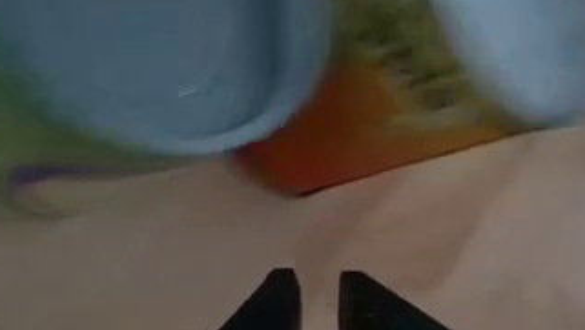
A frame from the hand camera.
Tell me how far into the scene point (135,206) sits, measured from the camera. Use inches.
6.9 in
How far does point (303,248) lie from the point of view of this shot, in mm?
209 mm
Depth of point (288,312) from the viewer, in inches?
3.3 in
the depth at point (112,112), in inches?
3.5 in
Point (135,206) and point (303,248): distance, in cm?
6.3 cm
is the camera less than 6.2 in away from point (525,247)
No
